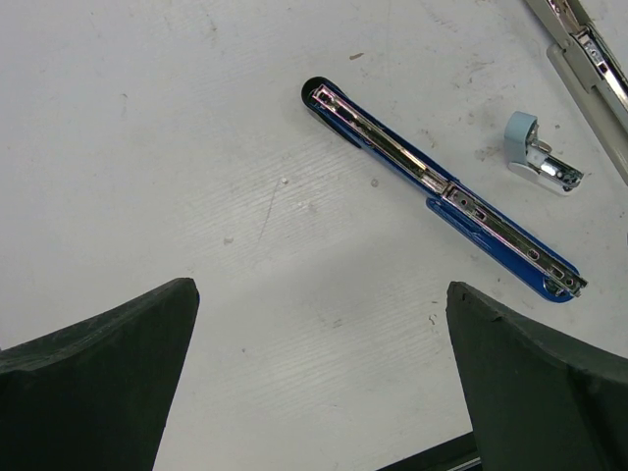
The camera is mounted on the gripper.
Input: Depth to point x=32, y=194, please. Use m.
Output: ~0.385 metres
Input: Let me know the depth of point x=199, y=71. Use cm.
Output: ~37.3 centimetres
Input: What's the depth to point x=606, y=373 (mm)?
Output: ~68 millimetres
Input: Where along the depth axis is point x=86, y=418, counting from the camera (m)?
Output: ~0.086 metres
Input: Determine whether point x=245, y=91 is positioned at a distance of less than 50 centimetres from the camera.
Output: yes
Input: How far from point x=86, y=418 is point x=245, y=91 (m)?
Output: ~0.328 metres
